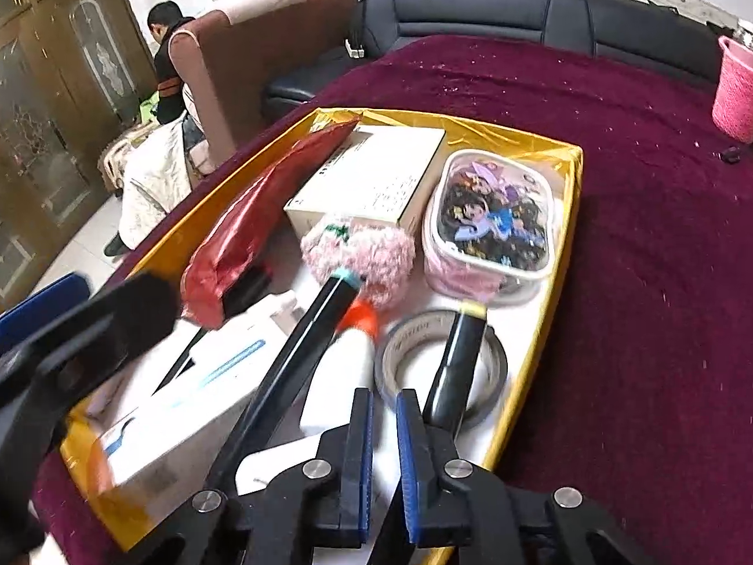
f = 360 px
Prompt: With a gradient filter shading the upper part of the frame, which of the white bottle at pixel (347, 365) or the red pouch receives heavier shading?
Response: The red pouch

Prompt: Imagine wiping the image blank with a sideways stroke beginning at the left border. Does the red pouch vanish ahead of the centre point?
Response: Yes

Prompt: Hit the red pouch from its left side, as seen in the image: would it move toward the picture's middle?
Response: Yes

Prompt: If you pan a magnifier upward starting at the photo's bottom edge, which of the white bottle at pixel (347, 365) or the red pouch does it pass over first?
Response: The white bottle

